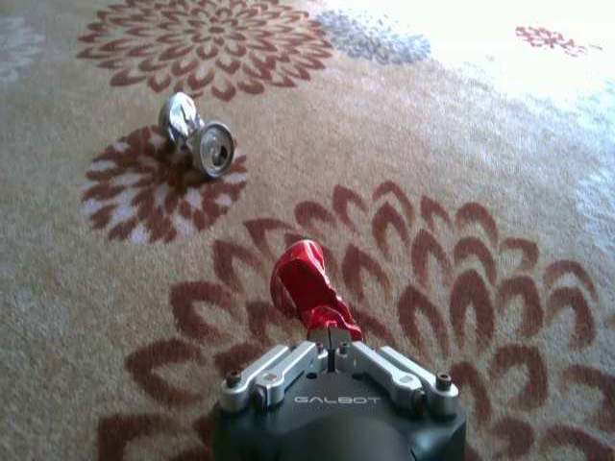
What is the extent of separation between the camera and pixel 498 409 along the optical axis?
287 millimetres

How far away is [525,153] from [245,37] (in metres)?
0.623

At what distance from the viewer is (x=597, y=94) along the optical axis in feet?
2.412

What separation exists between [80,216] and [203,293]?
17.9cm

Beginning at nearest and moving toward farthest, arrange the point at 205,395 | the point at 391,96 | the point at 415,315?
1. the point at 205,395
2. the point at 415,315
3. the point at 391,96

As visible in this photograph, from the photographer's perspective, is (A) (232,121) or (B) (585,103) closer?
(A) (232,121)

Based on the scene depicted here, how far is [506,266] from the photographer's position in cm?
39.0

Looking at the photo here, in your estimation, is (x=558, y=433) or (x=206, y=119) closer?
(x=558, y=433)

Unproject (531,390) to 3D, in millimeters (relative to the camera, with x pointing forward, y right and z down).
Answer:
(300, 213, 114)

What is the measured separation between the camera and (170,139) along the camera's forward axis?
0.446m

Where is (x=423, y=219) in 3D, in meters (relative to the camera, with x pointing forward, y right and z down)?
(0.427, 0.152, -0.015)

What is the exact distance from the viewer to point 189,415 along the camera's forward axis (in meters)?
0.260

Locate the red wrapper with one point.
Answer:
(307, 285)

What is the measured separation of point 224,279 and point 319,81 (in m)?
0.423

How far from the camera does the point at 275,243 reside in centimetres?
37.7

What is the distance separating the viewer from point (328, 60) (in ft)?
2.335

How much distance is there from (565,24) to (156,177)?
4.455ft

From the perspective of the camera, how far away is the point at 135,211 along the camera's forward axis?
0.384 meters
